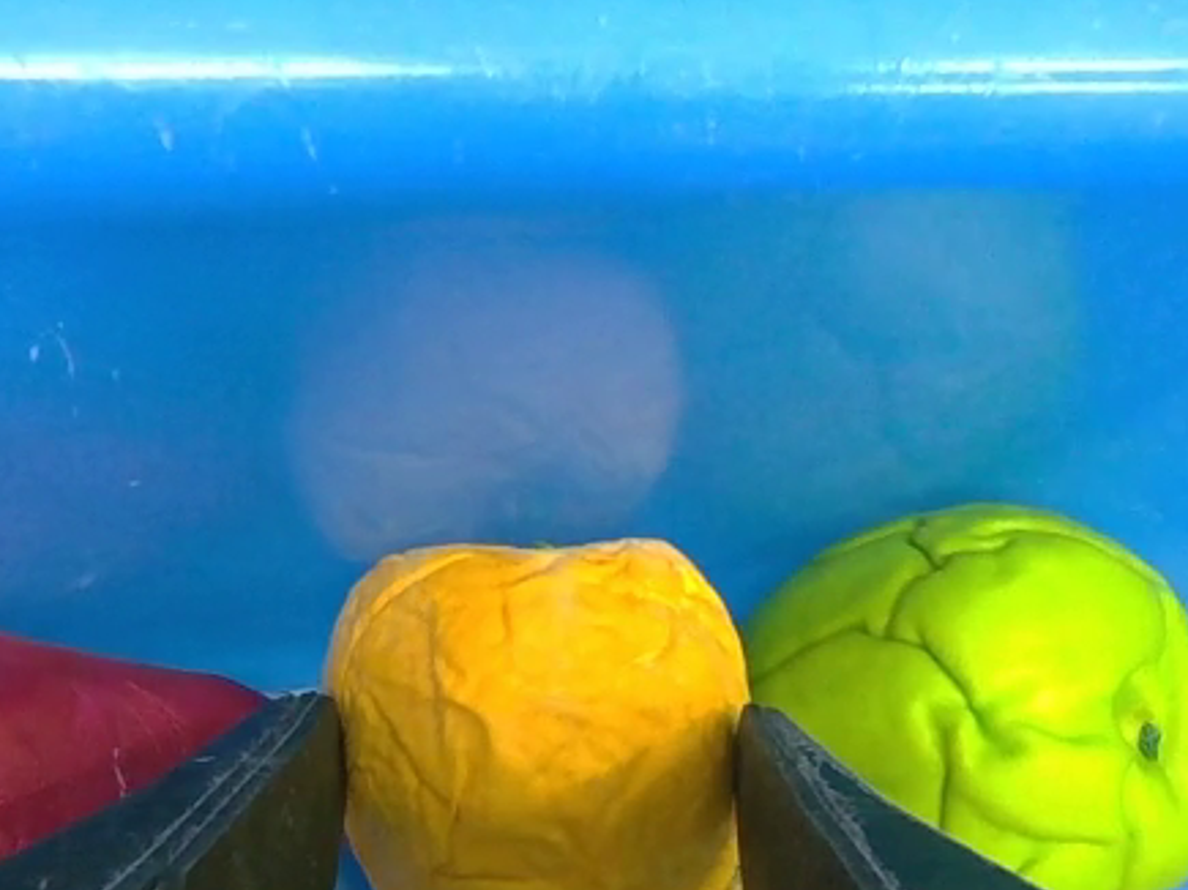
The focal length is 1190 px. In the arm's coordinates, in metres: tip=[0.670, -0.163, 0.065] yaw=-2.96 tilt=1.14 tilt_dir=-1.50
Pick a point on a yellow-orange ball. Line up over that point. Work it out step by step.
Yellow-orange ball: at (539, 754)
Going straight down, the gripper lands at: (535, 726)
Error right in the picture ≈ -0.004 m
Error up in the picture ≈ -0.005 m
Picture right, in the arm's axes = (cos(yaw), sin(yaw)) = (cos(-2.96), sin(-2.96)) = (-0.984, -0.181)
Picture up, in the arm's axes = (-sin(yaw), cos(yaw)) = (0.181, -0.984)
Move = error right · picture right + error up · picture up = -0.004 · (-0.984, -0.181) + (-0.005) · (0.181, -0.984) = (0.003, 0.006) m
Target = tip + move = (0.670, -0.163) + (0.003, 0.006) = (0.673, -0.157) m
Length of the move = √(0.003² + 0.006²) = 0.007 m
Lined up already (within 0.02 m)? 0.007 < 0.02, so yes
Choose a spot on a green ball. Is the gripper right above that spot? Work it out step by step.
Green ball: at (1003, 697)
Going straight down, the gripper lands at: (535, 726)
Error right in the picture ≈ 0.056 m
Error up in the picture ≈ 0.004 m
Picture right, in the arm's axes = (cos(yaw), sin(yaw)) = (cos(-2.96), sin(-2.96)) = (-0.984, -0.181)
Picture up, in the arm's axes = (-sin(yaw), cos(yaw)) = (0.181, -0.984)
Move = error right · picture right + error up · picture up = 0.056 · (-0.984, -0.181) + 0.004 · (0.181, -0.984) = (-0.054, -0.014) m
Target = tip + move = (0.670, -0.163) + (-0.054, -0.014) = (0.616, -0.177) m
Length of the move = √((-0.054)² + (-0.014)²) = 0.056 m
Lined up (within 0.02 m)? 0.056 ≥ 0.02, so no
